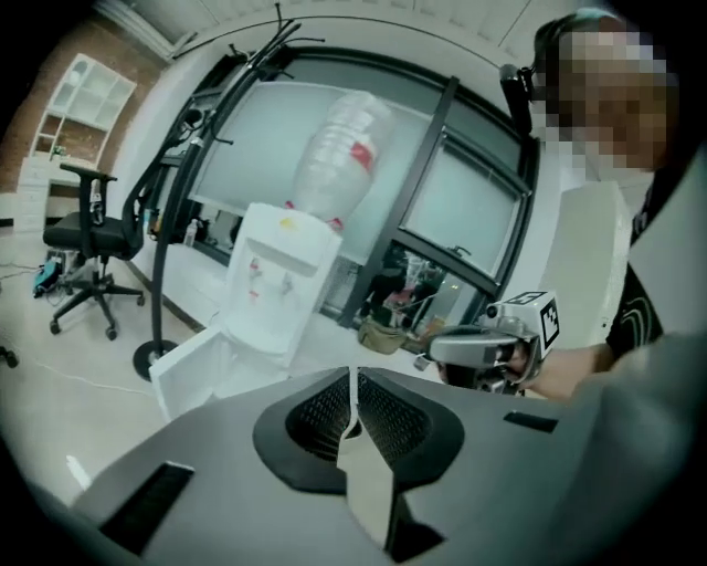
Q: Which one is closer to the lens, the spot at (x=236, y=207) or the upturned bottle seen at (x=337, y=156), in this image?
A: the upturned bottle seen at (x=337, y=156)
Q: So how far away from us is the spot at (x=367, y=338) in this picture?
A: about 90.2 centimeters
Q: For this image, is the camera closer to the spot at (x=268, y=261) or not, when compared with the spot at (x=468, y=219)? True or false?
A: true
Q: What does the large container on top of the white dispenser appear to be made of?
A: Clear plastic
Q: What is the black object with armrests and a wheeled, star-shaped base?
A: An office chair
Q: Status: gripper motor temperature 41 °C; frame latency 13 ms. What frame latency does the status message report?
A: 13 ms
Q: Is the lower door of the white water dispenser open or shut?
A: The lower door of the water dispenser is open.
